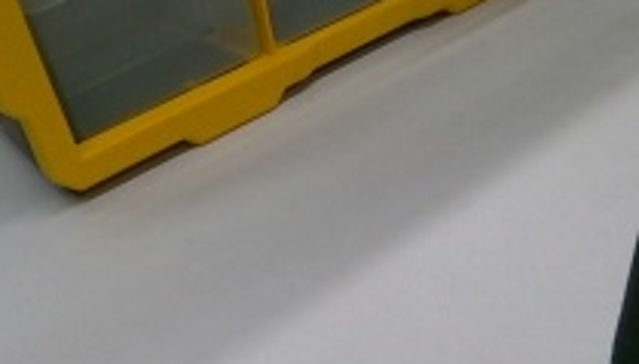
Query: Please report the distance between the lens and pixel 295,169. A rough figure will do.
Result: Around 31 centimetres.
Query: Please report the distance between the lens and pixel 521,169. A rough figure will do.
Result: Around 28 centimetres.
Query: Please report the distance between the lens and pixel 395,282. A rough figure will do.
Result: Around 23 centimetres.
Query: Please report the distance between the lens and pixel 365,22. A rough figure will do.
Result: Around 39 centimetres.
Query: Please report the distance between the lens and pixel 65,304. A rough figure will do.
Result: Around 25 centimetres.
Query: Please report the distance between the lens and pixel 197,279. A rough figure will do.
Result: Around 25 centimetres.
